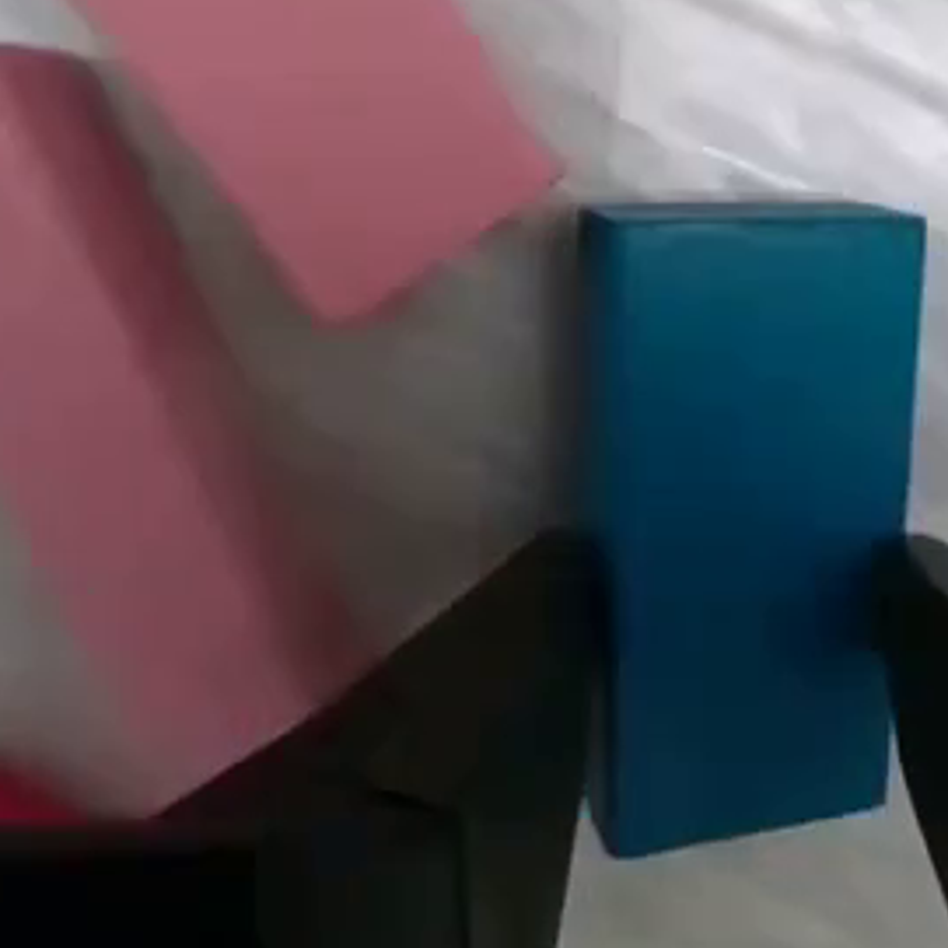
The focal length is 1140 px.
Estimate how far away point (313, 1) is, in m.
0.086
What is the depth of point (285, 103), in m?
0.087
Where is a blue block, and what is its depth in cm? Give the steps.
Location: (753, 299)
Edges: (753, 207), (762, 826)
Span in pixels = sqrt((762 - 753)^2 + (826 - 207)^2) = 619 px
True span ≈ 5.7 cm
Depth = focal length * true span / span in pixels = 1140 * 5.7 / 619 = 10.5 cm
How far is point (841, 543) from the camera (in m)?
0.104
